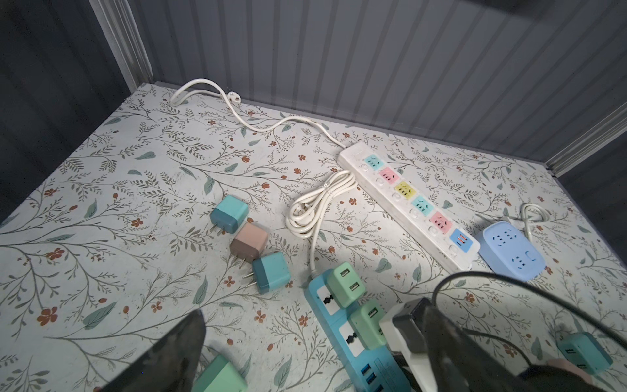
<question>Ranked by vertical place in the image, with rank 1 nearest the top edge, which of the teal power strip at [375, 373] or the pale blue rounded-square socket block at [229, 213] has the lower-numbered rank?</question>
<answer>The pale blue rounded-square socket block.</answer>
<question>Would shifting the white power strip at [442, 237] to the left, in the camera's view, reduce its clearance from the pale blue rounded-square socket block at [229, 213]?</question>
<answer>Yes.</answer>
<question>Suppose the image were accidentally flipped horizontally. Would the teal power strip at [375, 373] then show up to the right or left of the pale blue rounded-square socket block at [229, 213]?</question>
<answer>Left.</answer>
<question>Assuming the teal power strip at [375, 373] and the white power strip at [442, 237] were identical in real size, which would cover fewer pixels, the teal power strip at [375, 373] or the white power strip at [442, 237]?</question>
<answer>The white power strip.</answer>
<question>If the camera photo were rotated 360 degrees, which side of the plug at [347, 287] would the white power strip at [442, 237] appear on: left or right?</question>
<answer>Right.</answer>
